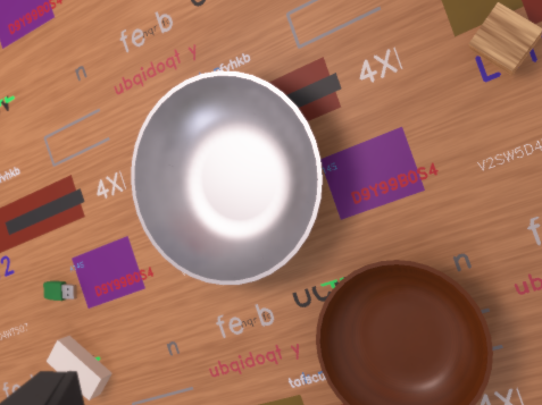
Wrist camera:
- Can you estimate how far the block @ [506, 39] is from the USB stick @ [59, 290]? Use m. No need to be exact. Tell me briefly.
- About 0.40m, straight-line.
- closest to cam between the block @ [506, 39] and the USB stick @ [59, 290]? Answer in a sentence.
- The block is in front.
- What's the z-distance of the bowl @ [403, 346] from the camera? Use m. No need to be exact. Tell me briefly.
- About 0.39m.
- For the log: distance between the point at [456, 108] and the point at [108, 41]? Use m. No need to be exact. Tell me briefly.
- Roughly 0.28m in a straight line.
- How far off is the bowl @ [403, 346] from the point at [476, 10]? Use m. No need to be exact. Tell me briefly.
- 0.23m or so.
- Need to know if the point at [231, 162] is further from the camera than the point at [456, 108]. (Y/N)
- Y
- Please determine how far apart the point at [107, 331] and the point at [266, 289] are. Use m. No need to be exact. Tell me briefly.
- Around 0.16m.
